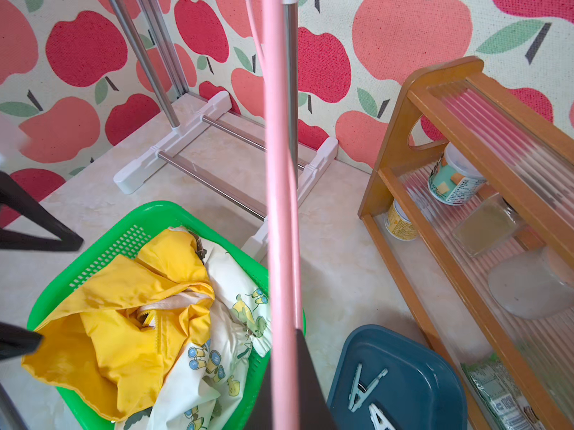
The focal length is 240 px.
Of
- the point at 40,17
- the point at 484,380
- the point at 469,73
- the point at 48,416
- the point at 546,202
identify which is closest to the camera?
the point at 546,202

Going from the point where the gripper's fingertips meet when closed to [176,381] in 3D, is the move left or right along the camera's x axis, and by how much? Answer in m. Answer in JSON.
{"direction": "left", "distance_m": 0.135}

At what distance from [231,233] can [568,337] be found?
1.709 feet

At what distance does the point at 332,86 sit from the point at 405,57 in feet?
0.511

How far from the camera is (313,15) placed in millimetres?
459

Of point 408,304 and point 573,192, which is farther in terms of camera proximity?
point 408,304

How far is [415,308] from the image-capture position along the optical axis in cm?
42.6

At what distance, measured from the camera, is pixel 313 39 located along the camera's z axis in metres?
0.491

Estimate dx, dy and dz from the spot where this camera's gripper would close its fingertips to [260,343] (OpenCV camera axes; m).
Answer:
(-0.040, 0.134, 0.277)

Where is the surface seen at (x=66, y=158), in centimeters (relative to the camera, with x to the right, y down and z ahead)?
(-60.4, -14.5, 65.3)

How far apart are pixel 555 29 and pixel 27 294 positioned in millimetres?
958

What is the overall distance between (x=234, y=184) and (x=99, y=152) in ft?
1.500

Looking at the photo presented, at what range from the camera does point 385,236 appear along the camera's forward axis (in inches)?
20.11

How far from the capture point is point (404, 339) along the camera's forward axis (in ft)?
1.190

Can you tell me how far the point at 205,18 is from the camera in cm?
59.5

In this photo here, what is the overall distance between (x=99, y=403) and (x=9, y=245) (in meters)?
0.231

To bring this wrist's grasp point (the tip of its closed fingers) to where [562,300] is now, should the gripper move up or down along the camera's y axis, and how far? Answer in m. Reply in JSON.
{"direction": "down", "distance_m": 0.033}

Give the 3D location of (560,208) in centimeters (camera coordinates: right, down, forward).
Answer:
(23.7, -0.5, 20.9)

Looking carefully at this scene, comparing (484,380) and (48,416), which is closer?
(484,380)

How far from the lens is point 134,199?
1.927 feet

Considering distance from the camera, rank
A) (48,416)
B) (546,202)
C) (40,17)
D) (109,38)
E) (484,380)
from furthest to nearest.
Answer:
(109,38) → (40,17) → (48,416) → (484,380) → (546,202)

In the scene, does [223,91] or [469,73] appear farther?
[223,91]

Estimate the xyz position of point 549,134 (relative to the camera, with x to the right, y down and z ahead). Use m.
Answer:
(0.271, -0.077, 0.246)

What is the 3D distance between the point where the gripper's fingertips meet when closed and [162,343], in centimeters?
29.1

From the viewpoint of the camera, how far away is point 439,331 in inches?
16.60

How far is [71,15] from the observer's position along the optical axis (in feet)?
1.717

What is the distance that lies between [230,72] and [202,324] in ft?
2.019
